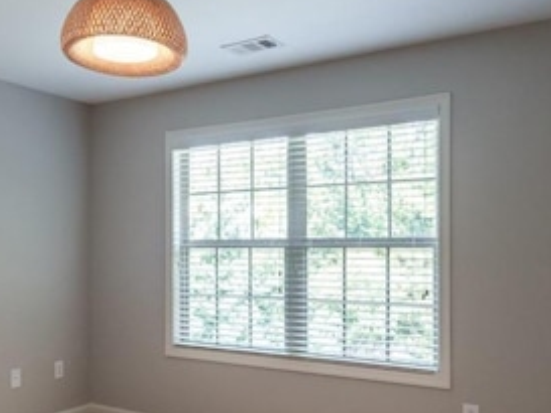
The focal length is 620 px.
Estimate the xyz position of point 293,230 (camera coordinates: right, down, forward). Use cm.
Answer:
(10, 17, 401)

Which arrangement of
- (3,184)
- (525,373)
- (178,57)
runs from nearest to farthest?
(178,57) → (525,373) → (3,184)

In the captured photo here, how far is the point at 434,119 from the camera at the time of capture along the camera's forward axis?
11.9ft

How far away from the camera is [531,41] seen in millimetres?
3436

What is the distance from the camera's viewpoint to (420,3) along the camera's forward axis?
10.3ft

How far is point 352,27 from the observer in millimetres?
3417

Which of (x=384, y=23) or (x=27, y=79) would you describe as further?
(x=27, y=79)

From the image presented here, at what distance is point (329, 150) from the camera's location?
3.93 m

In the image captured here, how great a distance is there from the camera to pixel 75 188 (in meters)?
4.60

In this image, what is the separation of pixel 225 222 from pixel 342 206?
2.85 feet

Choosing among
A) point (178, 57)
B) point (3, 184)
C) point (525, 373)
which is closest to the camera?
point (178, 57)

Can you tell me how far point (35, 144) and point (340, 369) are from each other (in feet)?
8.57

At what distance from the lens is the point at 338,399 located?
12.2ft

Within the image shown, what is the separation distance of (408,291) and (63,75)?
101 inches

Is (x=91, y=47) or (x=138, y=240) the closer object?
(x=91, y=47)

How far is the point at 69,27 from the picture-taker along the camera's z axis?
1941 millimetres

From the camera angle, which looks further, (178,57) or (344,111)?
(344,111)

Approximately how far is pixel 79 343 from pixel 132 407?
2.13 feet

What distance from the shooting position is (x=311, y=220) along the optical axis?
395 centimetres

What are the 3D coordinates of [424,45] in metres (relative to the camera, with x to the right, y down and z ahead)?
(0.79, -0.87, 3.69)

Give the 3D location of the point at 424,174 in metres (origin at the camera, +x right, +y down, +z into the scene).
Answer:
(0.81, -0.16, 3.65)

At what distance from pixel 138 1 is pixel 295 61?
2.09m

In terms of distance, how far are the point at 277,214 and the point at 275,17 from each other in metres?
1.31
